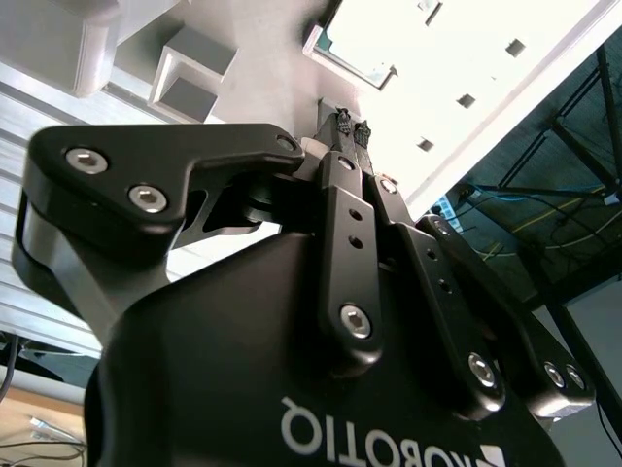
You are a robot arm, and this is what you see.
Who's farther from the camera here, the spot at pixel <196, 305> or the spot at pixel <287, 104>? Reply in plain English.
The spot at pixel <287, 104>.
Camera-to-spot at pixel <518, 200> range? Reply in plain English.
Somewhere near 136.9 centimetres.
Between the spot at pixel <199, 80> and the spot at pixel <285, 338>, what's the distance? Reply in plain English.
I get 22.3 centimetres.
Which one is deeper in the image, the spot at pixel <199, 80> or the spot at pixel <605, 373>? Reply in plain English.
I think the spot at pixel <605, 373>.
